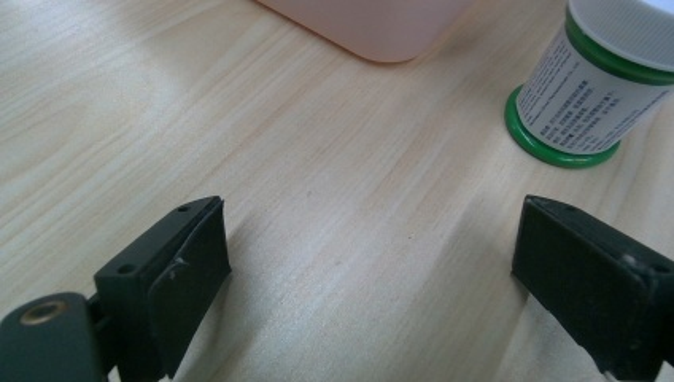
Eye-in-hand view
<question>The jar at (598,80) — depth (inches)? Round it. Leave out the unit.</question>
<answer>4</answer>
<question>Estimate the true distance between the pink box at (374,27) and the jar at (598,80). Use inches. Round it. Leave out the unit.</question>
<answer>3</answer>
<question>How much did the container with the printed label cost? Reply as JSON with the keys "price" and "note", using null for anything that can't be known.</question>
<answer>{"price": null, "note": "The photo doesn't show what the container cost."}</answer>
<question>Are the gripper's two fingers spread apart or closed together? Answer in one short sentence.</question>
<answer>The gripper's two fingers are spread apart.</answer>
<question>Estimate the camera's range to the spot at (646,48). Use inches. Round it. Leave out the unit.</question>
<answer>3</answer>
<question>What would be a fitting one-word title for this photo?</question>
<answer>Tabletop</answer>
